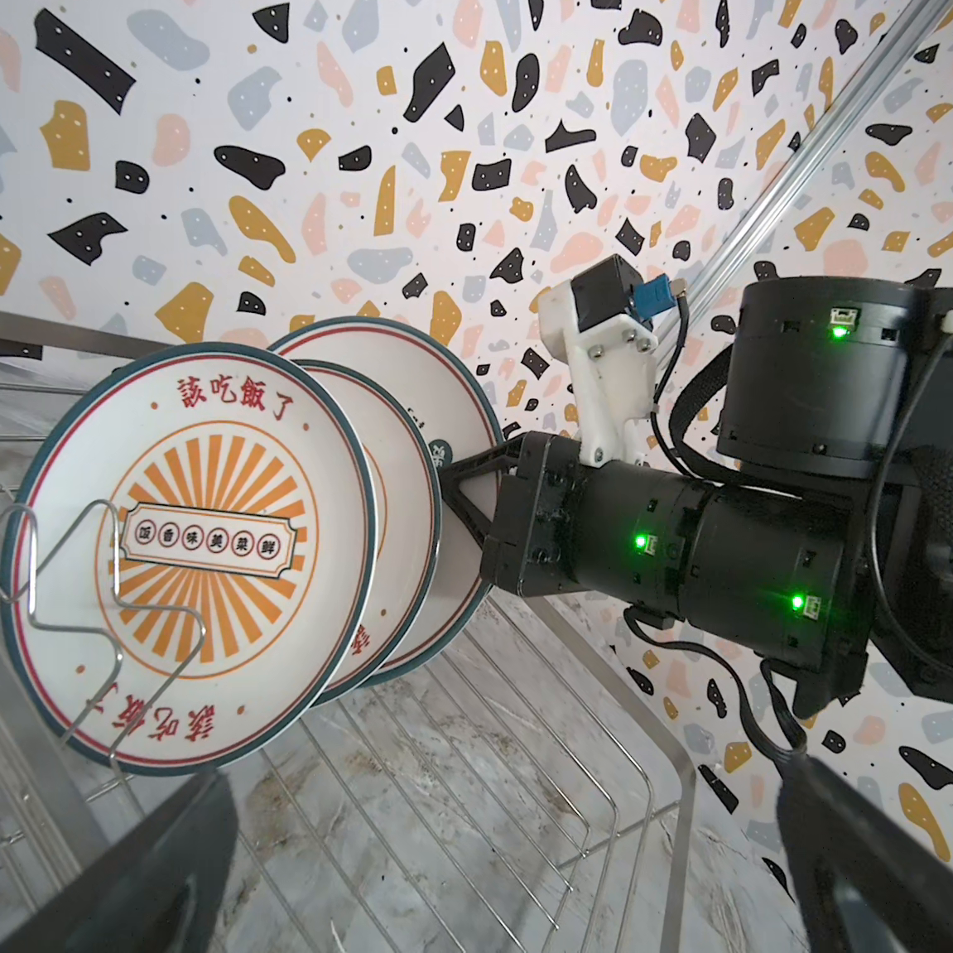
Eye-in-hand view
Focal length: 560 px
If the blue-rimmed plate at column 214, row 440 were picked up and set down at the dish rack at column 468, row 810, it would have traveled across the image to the right.
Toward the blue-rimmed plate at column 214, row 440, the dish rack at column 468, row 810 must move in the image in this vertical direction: up.
